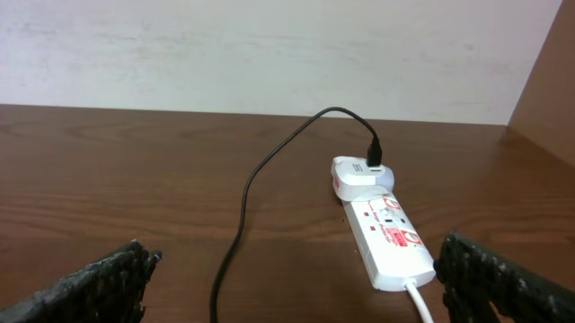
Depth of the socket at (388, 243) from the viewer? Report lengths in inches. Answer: around 11.7 inches
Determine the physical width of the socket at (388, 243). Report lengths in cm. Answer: around 6.5 centimeters
